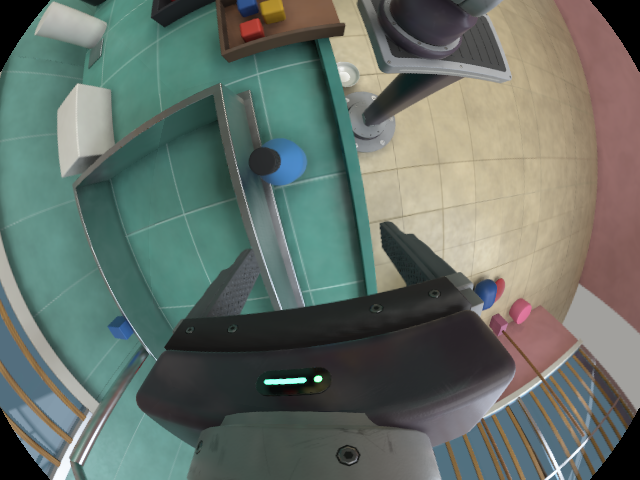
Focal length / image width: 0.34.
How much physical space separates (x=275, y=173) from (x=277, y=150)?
27 millimetres

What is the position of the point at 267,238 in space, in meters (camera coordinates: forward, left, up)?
(0.331, 0.081, 0.002)

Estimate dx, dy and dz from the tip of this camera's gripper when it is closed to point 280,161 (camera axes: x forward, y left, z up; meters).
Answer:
(0.028, 0.039, 0.089)

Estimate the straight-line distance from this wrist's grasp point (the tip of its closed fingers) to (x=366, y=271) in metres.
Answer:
0.232

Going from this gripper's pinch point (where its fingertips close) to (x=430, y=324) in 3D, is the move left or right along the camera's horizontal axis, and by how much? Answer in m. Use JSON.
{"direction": "right", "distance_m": 0.033}

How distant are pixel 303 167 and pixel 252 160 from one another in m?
0.115

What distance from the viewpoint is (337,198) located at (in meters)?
0.383

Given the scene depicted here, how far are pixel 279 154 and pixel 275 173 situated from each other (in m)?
0.023

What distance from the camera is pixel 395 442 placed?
2.6 centimetres

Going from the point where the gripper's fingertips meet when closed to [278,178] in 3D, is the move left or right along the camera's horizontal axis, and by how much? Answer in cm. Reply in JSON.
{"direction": "left", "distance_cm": 4.8}

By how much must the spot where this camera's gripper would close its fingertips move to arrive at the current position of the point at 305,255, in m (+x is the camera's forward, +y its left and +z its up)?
(0.235, 0.026, -0.023)

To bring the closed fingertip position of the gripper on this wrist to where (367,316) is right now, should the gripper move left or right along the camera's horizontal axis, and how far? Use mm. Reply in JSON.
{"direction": "right", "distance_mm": 17}

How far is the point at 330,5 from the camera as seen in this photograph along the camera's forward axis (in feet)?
0.712

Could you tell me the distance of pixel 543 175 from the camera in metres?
1.140

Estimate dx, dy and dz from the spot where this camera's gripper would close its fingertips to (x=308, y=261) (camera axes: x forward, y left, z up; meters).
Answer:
(0.239, 0.020, -0.035)

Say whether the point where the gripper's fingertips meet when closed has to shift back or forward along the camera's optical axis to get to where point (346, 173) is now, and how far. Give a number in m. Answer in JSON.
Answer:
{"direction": "forward", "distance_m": 0.174}

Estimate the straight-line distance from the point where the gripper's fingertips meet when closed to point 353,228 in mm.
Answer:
228

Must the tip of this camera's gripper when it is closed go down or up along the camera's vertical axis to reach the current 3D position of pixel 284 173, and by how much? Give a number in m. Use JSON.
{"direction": "up", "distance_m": 0.086}

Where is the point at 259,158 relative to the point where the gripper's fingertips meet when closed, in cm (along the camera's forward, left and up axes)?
(0.4, 5.5, 8.4)

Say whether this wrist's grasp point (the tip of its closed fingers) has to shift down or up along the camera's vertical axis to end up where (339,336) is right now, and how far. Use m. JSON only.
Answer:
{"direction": "down", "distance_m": 0.021}
